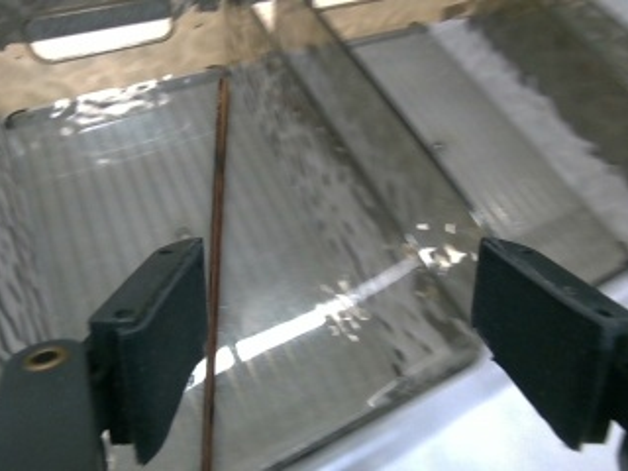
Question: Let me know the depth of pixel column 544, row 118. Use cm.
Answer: 30.4 cm

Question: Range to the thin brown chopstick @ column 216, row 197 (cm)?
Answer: 25.6 cm

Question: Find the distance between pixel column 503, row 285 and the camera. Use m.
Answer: 0.089 m

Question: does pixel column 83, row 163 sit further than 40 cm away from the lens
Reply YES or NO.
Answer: NO

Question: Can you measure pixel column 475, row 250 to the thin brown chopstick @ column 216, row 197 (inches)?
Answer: 5.9 in

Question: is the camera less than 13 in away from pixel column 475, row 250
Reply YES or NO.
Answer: YES

